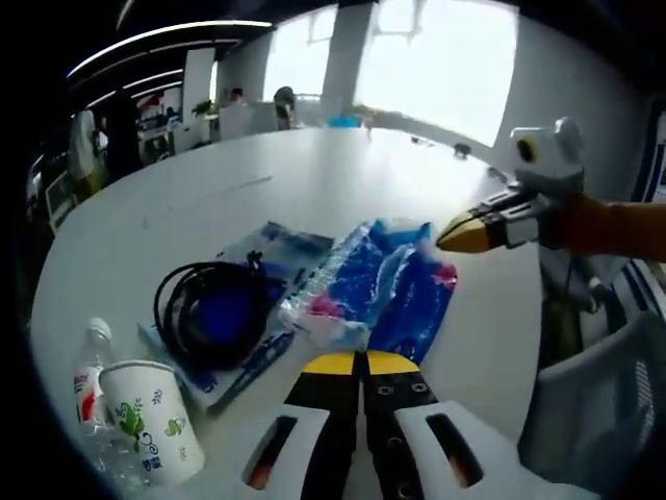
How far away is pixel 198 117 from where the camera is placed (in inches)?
84.45

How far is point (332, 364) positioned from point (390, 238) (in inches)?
4.83

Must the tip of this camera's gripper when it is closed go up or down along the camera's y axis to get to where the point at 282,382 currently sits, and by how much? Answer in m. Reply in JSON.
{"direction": "down", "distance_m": 0.048}

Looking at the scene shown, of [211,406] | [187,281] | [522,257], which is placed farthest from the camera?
[522,257]

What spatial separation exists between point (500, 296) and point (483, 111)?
2116mm

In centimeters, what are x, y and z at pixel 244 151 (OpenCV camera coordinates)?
(-37.3, -35.1, 61.4)

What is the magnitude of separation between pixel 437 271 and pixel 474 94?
2.270m

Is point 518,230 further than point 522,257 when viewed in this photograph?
No

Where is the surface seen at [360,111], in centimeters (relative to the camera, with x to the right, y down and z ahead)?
(6.9, -179.1, 232.6)

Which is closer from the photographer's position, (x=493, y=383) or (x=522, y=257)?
(x=493, y=383)

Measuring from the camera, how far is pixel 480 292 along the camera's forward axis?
0.842ft

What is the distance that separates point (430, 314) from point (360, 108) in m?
2.848

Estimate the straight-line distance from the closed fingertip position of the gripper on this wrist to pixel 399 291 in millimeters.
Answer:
47

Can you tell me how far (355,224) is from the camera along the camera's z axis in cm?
33.3

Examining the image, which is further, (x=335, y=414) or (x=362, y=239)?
(x=362, y=239)

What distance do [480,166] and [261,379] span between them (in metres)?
1.416

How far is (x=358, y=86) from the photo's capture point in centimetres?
211.4

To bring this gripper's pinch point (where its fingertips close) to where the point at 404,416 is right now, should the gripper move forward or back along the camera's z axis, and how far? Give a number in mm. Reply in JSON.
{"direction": "back", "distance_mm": 69}

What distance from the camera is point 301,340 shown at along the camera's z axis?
0.178 m

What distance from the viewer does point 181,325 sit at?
140mm

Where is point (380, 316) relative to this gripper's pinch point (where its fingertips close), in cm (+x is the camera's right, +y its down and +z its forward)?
(1.8, -1.4, 0.6)

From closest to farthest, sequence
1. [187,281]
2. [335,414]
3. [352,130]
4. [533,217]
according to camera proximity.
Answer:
[335,414] < [533,217] < [187,281] < [352,130]

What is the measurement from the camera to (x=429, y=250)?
0.591 feet

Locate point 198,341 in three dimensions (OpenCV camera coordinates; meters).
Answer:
(-0.127, 0.069, 0.136)

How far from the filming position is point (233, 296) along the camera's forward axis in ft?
0.595

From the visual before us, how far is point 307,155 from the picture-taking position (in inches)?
24.06

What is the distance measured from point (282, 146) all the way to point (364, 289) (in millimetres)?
725
